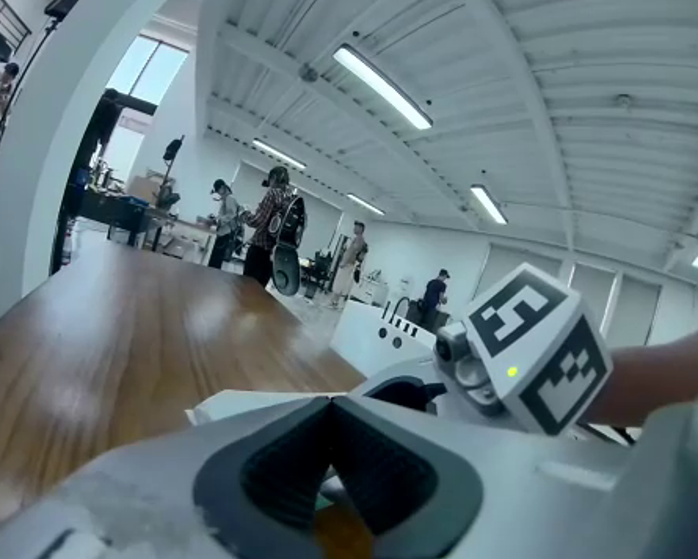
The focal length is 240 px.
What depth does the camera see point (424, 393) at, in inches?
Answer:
Depth: 7.0 inches.
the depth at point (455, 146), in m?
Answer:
2.753 metres, roughly.
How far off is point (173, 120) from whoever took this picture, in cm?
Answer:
Somewhere near 385.7 centimetres.
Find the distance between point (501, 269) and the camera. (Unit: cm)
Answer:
Point (501, 269) sits about 433.6 centimetres away.
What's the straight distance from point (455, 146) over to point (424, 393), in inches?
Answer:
I'd say 134.7 inches.
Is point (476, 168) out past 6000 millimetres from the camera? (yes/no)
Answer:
no
